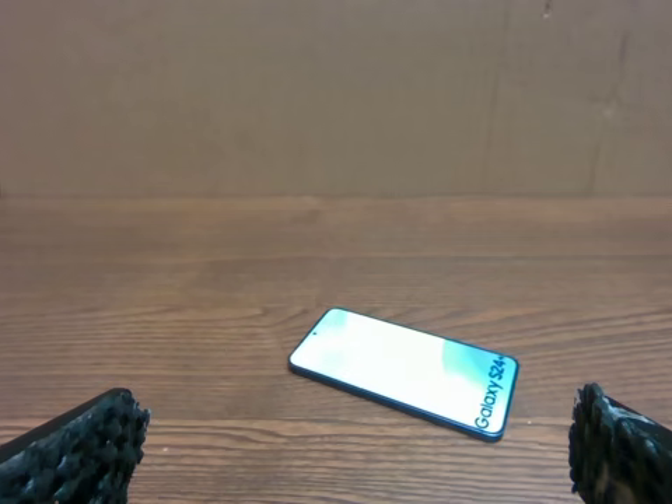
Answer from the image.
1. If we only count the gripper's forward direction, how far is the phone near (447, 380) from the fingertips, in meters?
About 0.174 meters
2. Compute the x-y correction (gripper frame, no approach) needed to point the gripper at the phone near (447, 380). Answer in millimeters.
59 millimeters right / 146 millimeters down
